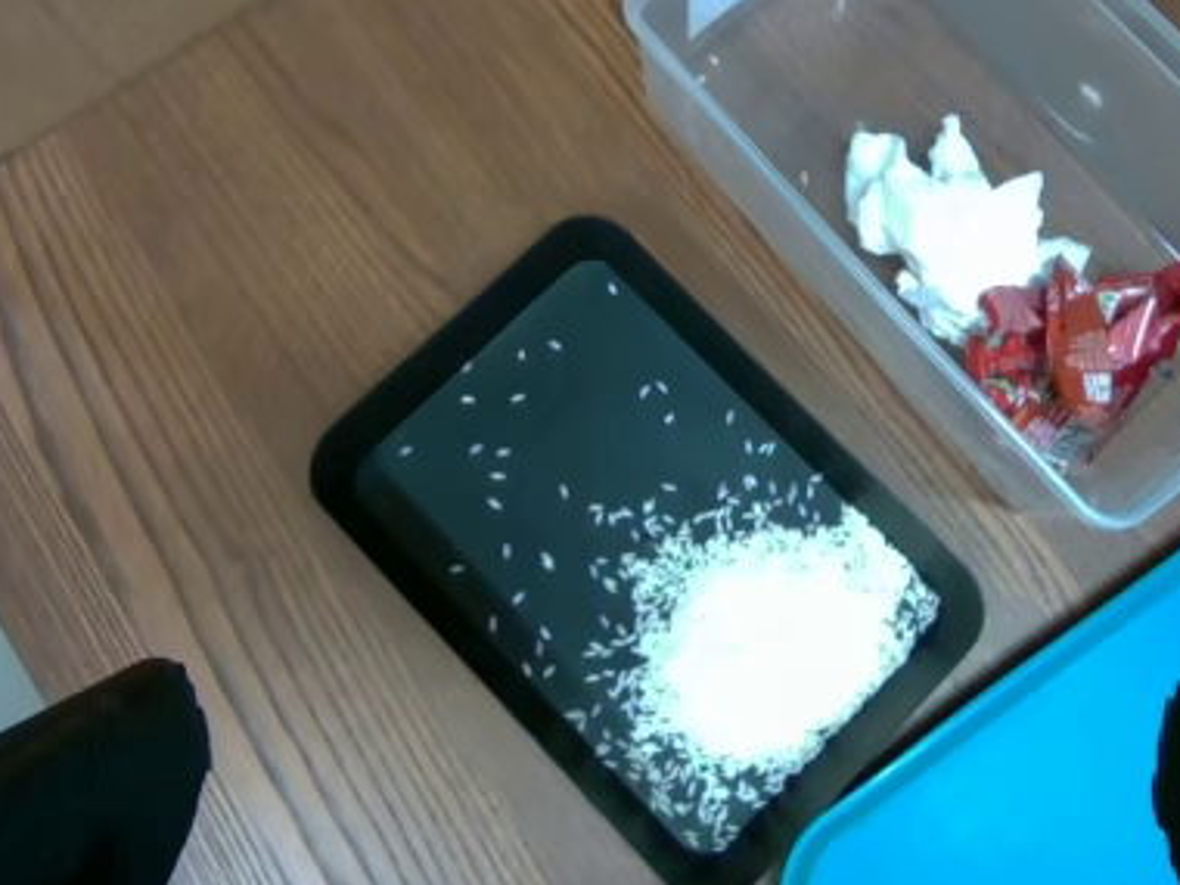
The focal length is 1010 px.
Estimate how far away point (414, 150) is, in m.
0.527
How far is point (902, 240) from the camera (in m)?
0.488
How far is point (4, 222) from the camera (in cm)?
50.9
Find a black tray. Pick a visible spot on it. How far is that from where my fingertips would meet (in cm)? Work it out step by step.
Where the fingertips would meet: at (674, 717), depth ≈ 9.5 cm
Black tray: at (641, 420), depth ≈ 49.7 cm
Forward = object depth − fingertip depth = 49.7 − 9.5 = 40.2 cm
Right of the fingertips ≈ -2.0 cm
Down from the fingertips ≈ -0.4 cm
Total distance = √(forward² + right² + down²) = √(40.2² + (-2.0)² + (-0.4)²) = 40.3 cm
